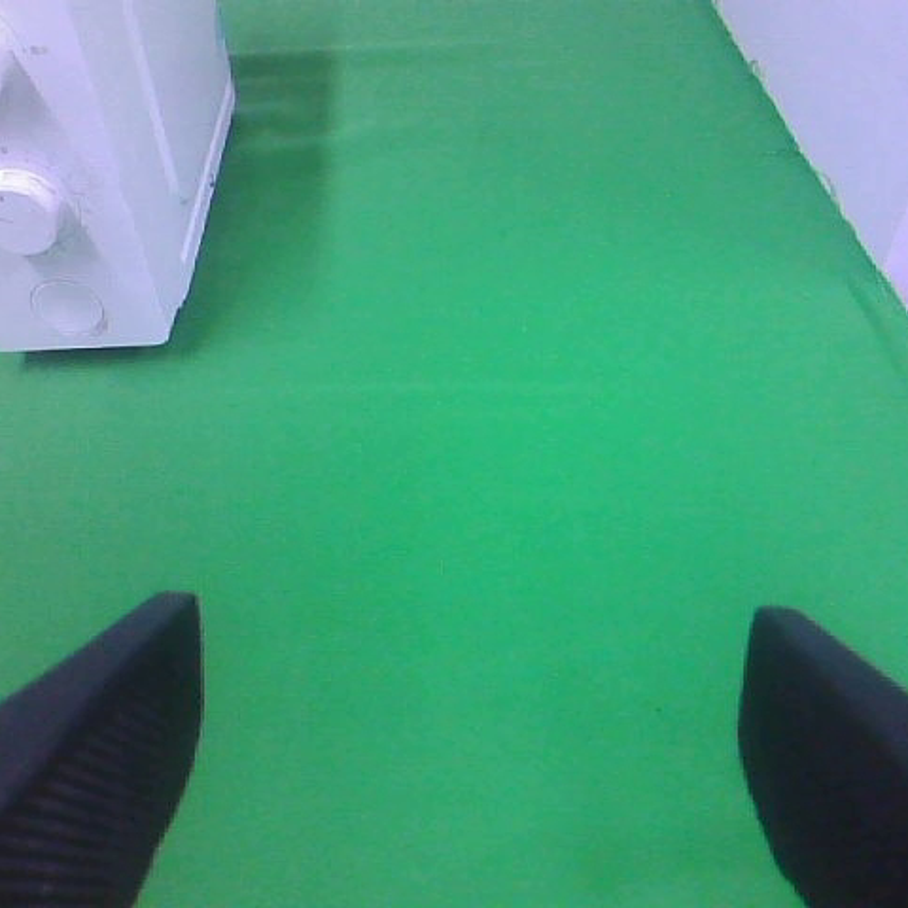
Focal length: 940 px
When the gripper slides sideways to push the knob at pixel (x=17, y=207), which side of the gripper trails, right or left, from the camera's view?
right

One statement says the knob is right of the image centre; another says it is left. Which should be accepted, the first or the second?
the second

